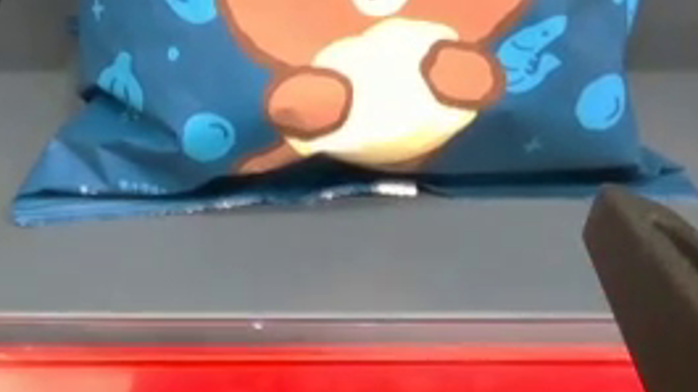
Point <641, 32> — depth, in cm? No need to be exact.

Approximately 38cm.

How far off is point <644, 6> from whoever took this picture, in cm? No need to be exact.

I'd say 40cm.

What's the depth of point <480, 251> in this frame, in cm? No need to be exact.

Looks like 26cm.

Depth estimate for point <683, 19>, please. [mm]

397mm from the camera.

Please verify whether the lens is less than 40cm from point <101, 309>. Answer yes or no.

yes

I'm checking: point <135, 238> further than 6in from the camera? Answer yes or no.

yes

